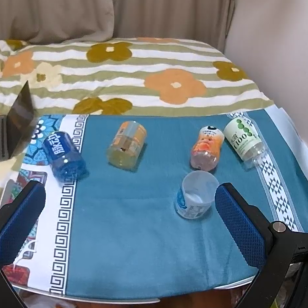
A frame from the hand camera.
Q1. which one is more distant the worktop located at (133,239) or the orange bottle located at (207,147)
A1. the orange bottle

Q2. If I'm looking through this camera, how far away is point (104,223)? No need to be exact.
A2. about 33 cm

Q3. Point (94,202) or point (135,97): which one is nearer the camera?
A3. point (94,202)

Q4. Give me the range from the camera to point (143,66). No need to be exact.
A4. about 96 cm

Q5. What's the depth to point (192,195)? No need to be exact.
A5. about 33 cm

Q6. What distance is point (203,238) from the camera at? No need to be exact.
A6. about 33 cm

Q7. Quick one: depth of point (287,31)? No need to be exact.
A7. about 75 cm

